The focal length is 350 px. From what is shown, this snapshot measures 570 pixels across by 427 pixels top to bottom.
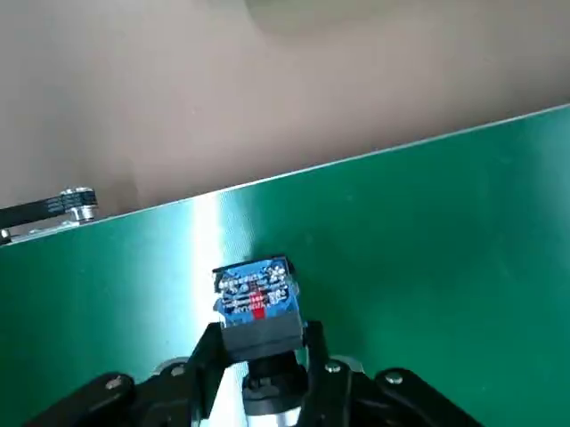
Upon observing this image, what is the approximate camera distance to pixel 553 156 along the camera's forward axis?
5.95 inches

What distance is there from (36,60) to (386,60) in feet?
0.897

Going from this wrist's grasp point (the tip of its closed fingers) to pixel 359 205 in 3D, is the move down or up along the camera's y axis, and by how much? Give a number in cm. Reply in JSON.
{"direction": "up", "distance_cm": 5.9}

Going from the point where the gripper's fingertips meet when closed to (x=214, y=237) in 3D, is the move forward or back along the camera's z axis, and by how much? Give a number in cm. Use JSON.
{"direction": "forward", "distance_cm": 2.6}

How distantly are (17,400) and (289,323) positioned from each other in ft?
0.645

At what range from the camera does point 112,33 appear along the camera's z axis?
26.3 centimetres

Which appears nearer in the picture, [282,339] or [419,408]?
[419,408]

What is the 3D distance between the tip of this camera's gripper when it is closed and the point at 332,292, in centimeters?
4.0

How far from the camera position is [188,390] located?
0.099 m

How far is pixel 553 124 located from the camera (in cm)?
15.0

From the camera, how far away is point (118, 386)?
0.101m

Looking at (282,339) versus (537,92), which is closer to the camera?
(282,339)

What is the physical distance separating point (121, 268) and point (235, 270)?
0.090 metres

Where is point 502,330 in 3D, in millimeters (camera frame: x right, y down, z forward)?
(102, 54, 161)

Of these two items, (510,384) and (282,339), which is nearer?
(282,339)

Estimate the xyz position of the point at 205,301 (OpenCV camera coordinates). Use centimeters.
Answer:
(-4.4, 4.6, 18.6)

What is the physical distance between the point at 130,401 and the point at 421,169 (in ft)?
0.480

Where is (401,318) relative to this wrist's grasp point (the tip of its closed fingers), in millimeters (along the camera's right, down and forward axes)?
(65, -3, 14)

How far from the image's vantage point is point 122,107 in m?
0.266

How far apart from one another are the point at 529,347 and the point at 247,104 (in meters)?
0.218

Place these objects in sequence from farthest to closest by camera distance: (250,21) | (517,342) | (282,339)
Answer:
1. (250,21)
2. (517,342)
3. (282,339)

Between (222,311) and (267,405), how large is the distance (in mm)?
38

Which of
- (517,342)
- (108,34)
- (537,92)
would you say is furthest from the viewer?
(108,34)

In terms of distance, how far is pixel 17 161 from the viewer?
287 millimetres

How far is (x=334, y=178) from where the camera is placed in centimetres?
16.9

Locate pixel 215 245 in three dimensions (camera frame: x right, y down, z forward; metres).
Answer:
(-0.037, 0.016, 0.182)

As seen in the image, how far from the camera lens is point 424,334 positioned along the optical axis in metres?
0.168
